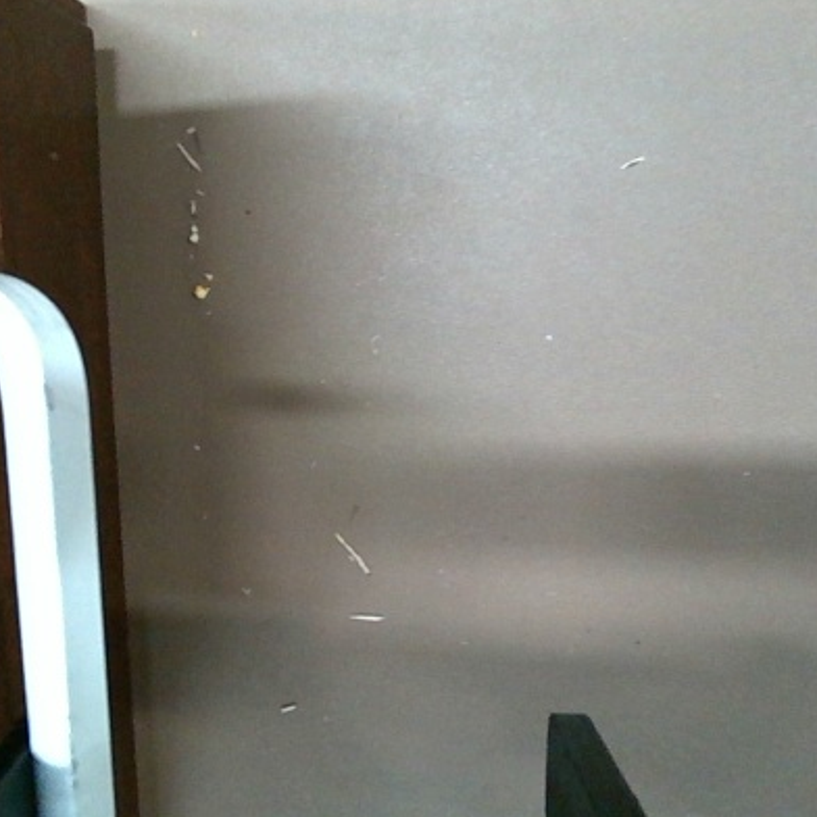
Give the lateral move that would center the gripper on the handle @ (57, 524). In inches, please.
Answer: left 1.4
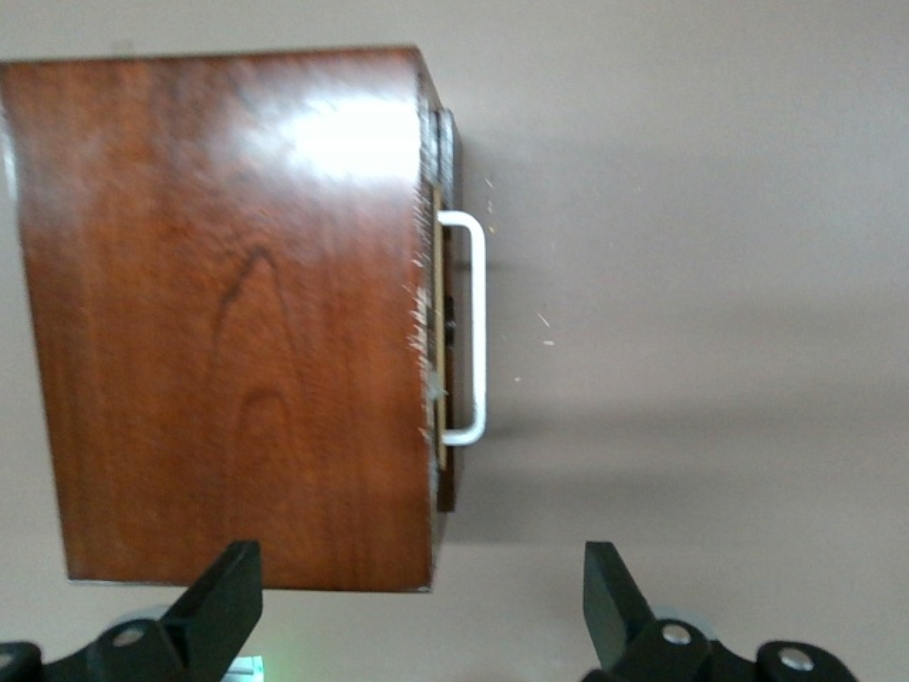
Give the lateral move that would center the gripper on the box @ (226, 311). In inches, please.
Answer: left 5.3
